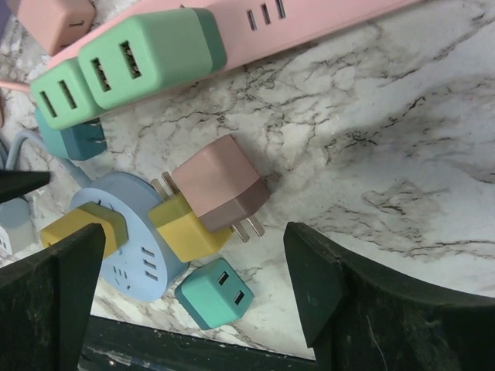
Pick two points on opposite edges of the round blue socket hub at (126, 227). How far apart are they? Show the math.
Actual size ≈ 10.5 cm
Edge pixels: (104, 176), (157, 297)
Size in the image = √((157 − 104)² + (297 − 176)²) = 132 px
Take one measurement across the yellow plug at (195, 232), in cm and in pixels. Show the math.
Actual size ≈ 4.5 cm
Edge pixels: (169, 198), (212, 254)
Size in the image = √((212 − 169)² + (254 − 198)²) = 71 px
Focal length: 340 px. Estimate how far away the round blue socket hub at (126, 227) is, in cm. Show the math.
Depth = focal length × actual size ÷ size in the image = 340 × 10.5 ÷ 132 = 27.0 cm
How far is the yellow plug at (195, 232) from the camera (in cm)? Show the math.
Depth = focal length × actual size ÷ size in the image = 340 × 4.5 ÷ 71 = 21.5 cm
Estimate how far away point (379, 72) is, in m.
0.143
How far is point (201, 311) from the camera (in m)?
0.247
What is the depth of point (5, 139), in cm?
35.4
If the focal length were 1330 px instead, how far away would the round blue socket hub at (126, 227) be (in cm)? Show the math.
Depth = focal length × actual size ÷ size in the image = 1330 × 10.5 ÷ 132 = 105.8 cm
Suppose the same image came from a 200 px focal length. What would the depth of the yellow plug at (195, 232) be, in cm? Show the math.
Depth = focal length × actual size ÷ size in the image = 200 × 4.5 ÷ 71 = 12.7 cm
